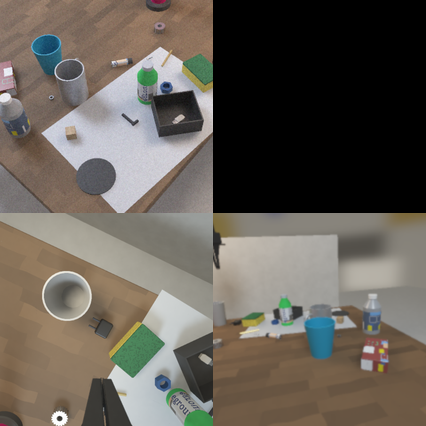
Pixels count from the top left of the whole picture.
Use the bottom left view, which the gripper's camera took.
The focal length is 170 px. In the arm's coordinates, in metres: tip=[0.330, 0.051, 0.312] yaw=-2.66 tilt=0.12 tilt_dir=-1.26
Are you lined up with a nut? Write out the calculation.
Nut: pixel (165, 385)
Where the gripper would land: (93, 327)
Gap right in the picture ≈ 0.181 m
Gap up in the picture ≈ -0.137 m
Picture right, in the arm's axes = (cos(yaw), sin(yaw)) = (cos(-2.66), sin(-2.66)) = (-0.886, -0.463)
Picture up, in the arm's axes = (-sin(yaw), cos(yaw)) = (0.463, -0.886)
Move = gap right × picture right + gap up × picture up = 0.181 × (-0.886, -0.463) + (-0.137) × (0.463, -0.886) = (-0.224, 0.038) m
Goal = tip + move = (0.330, 0.051) + (-0.224, 0.038) = (0.106, 0.089) m
Distance to move = √((-0.224)² + 0.038²) = 0.227 m
Lined up (within 0.02 m)? 0.227 ≥ 0.02, so no
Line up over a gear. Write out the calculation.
Gear: pixel (60, 418)
Where the gripper would land: (93, 327)
Gap right in the picture ≈ -0.073 m
Gap up in the picture ≈ -0.228 m
Picture right, in the arm's axes = (cos(yaw), sin(yaw)) = (cos(-2.66), sin(-2.66)) = (-0.886, -0.463)
Picture up, in the arm's axes = (-sin(yaw), cos(yaw)) = (0.463, -0.886)
Move = gap right × picture right + gap up × picture up = -0.073 × (-0.886, -0.463) + (-0.228) × (0.463, -0.886) = (-0.041, 0.236) m
Goal = tip + move = (0.330, 0.051) + (-0.041, 0.236) = (0.289, 0.287) m
Distance to move = √((-0.041)² + 0.236²) = 0.240 m
Lined up to begin with (within 0.02 m)? 0.240 ≥ 0.02, so no
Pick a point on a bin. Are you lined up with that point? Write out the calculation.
Bin: pixel (206, 373)
Where the gripper would land: (93, 327)
Gap right in the picture ≈ 0.283 m
Gap up in the picture ≈ -0.107 m
Picture right, in the arm's axes = (cos(yaw), sin(yaw)) = (cos(-2.66), sin(-2.66)) = (-0.886, -0.463)
Picture up, in the arm's axes = (-sin(yaw), cos(yaw)) = (0.463, -0.886)
Move = gap right × picture right + gap up × picture up = 0.283 × (-0.886, -0.463) + (-0.107) × (0.463, -0.886) = (-0.300, -0.036) m
Goal = tip + move = (0.330, 0.051) + (-0.300, -0.036) = (0.030, 0.015) m
Distance to move = √((-0.300)² + (-0.036)²) = 0.302 m
Lined up (within 0.02 m)? 0.302 ≥ 0.02, so no
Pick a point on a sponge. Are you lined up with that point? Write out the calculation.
Sponge: pixel (135, 349)
Where the gripper would land: (93, 327)
Gap right in the picture ≈ 0.092 m
Gap up in the picture ≈ -0.039 m
Picture right, in the arm's axes = (cos(yaw), sin(yaw)) = (cos(-2.66), sin(-2.66)) = (-0.886, -0.463)
Picture up, in the arm's axes = (-sin(yaw), cos(yaw)) = (0.463, -0.886)
Move = gap right × picture right + gap up × picture up = 0.092 × (-0.886, -0.463) + (-0.039) × (0.463, -0.886) = (-0.100, -0.008) m
Goal = tip + move = (0.330, 0.051) + (-0.100, -0.008) = (0.230, 0.043) m
Distance to move = √((-0.100)² + (-0.008)²) = 0.100 m
Lined up (within 0.02 m)? 0.100 ≥ 0.02, so no
